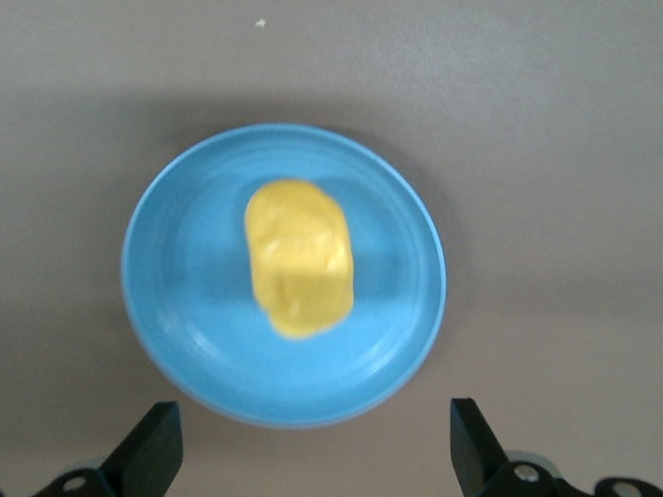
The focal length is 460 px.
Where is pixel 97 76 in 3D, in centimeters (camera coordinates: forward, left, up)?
(27.5, 14.0, 10.3)

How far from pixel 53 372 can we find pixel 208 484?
14.5cm

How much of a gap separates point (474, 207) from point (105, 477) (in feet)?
0.79

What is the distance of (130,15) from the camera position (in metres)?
0.26

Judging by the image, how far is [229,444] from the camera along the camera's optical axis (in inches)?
13.86

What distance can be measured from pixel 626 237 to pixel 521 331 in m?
0.09

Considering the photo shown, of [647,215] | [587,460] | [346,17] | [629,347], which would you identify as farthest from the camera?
[587,460]

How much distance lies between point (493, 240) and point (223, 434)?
24.3 centimetres

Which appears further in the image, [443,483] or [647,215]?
[443,483]

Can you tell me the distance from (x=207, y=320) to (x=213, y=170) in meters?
0.10

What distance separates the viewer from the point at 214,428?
34.8cm

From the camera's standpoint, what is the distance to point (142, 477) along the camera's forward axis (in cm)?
12.3

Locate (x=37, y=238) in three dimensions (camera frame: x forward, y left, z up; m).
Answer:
(0.310, 0.196, 0.007)

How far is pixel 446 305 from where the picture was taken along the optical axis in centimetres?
30.8

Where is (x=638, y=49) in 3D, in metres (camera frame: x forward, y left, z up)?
(0.251, -0.175, 0.114)

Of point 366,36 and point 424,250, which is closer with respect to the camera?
point 366,36

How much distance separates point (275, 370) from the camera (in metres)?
0.32

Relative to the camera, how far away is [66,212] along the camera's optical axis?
0.30 m

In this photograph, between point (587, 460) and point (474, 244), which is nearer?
point (474, 244)

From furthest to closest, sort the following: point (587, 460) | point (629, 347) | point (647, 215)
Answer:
point (587, 460) → point (629, 347) → point (647, 215)

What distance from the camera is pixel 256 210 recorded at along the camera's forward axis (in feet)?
0.85

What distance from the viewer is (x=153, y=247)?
0.29 metres

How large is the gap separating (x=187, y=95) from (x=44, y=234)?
0.453 feet
